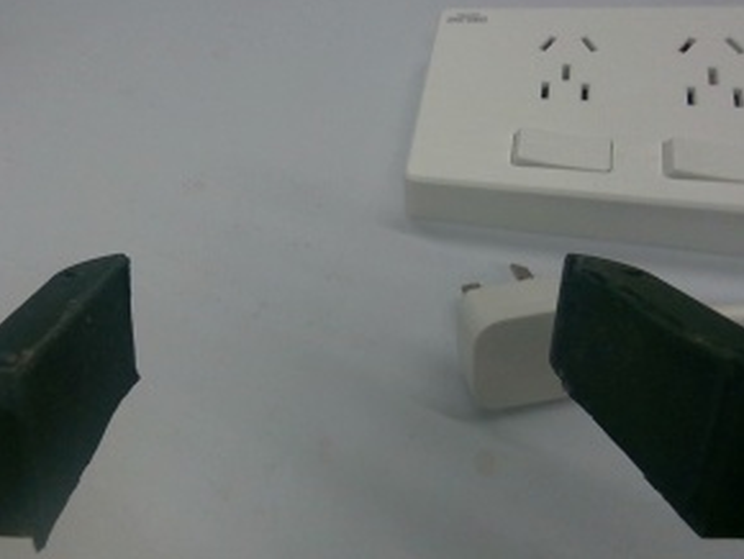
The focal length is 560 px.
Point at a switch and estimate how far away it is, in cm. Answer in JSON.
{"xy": [542, 150], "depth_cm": 18.1}
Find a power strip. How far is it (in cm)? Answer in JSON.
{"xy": [622, 124], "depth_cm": 18.1}
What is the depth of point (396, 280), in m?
0.197
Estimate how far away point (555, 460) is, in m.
0.158
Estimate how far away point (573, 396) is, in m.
0.090
